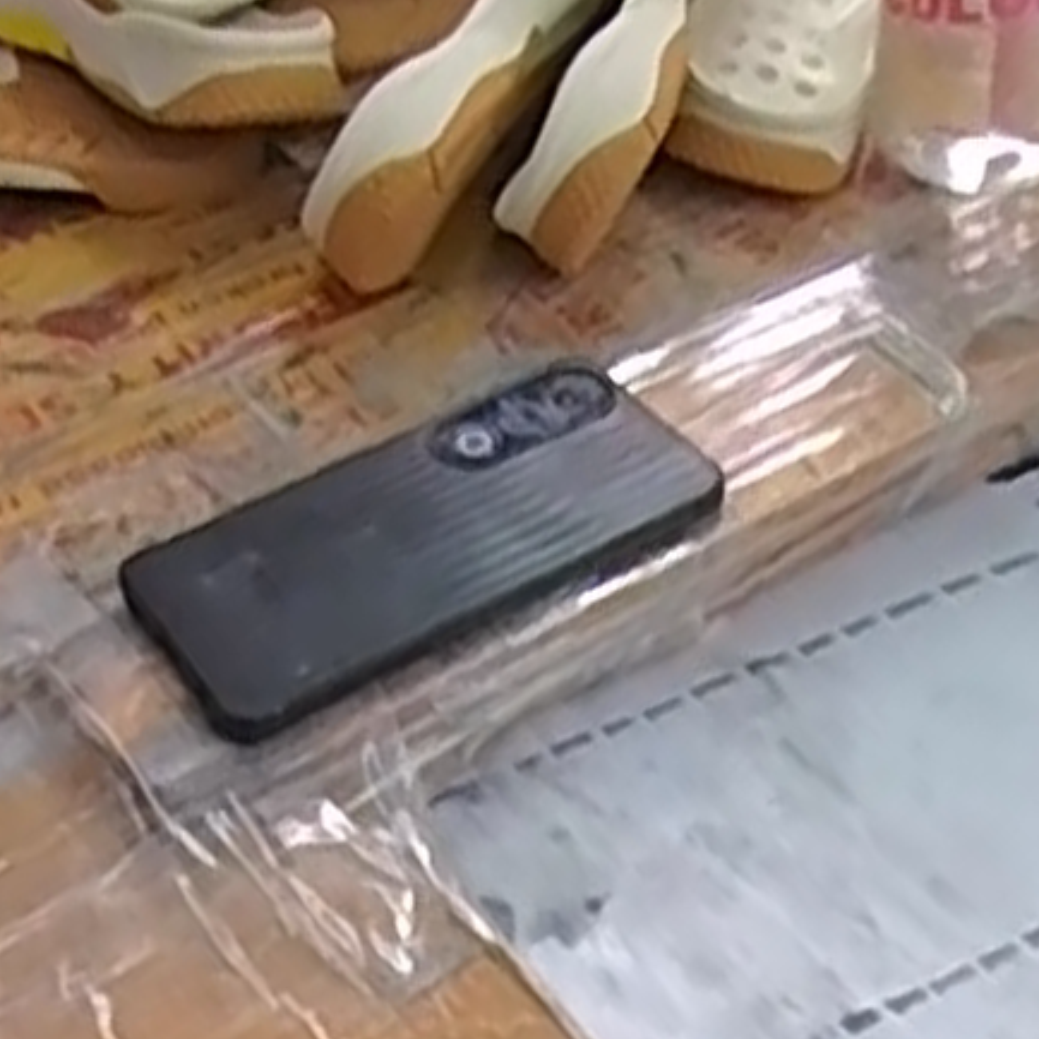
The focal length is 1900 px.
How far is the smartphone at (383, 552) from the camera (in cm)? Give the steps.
Edges: (169, 666), (672, 426)
Physical size parallel to the image plane ≈ 16.4 cm
Size in pixels = √((672 - 169)² + (666 - 426)²) = 557 px
Distance = focal length × physical size / size in pixels = 1900 × 16.4 / 557 = 55.9 cm
